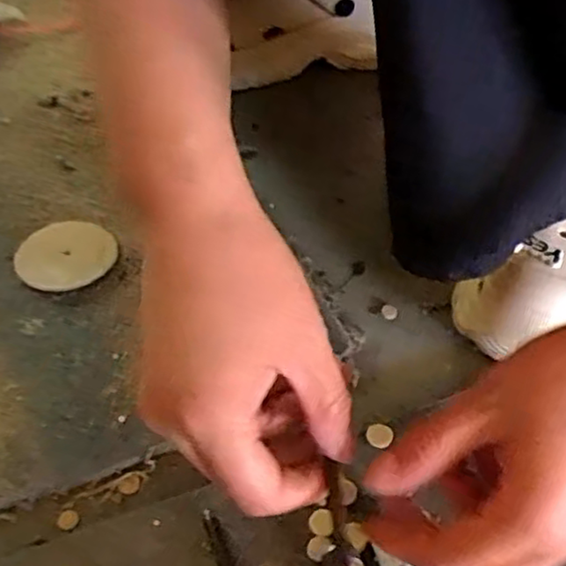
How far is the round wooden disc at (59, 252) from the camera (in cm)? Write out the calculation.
Edge pixels: (12, 262), (119, 248)
Real span ≈ 6.8 cm
Apparent span = √((119 - 12)² + (262 - 248)²) = 108 px
Focal length ≈ 680 px
Depth = focal length × real span / apparent span = 680 × 6.8 / 108 = 42.8 cm
